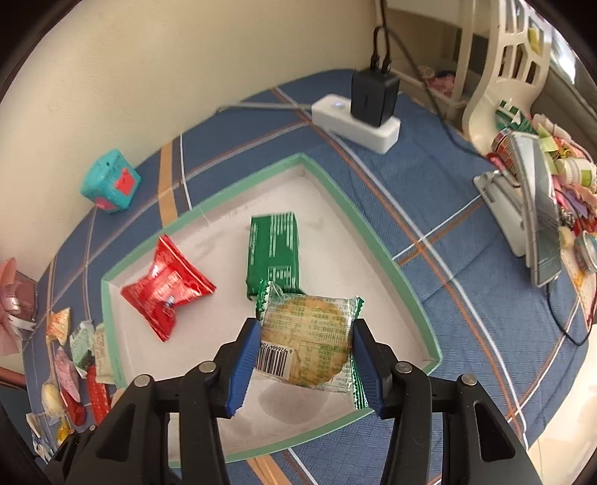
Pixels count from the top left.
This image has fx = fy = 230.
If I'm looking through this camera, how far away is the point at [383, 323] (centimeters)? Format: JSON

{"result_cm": 17.4}

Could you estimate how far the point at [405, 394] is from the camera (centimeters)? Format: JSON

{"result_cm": 6.1}

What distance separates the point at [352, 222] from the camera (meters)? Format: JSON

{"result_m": 0.196}

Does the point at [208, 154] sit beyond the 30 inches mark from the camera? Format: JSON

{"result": false}

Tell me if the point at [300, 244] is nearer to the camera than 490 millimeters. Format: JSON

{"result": true}

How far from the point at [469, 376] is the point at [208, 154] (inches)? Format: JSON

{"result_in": 14.1}

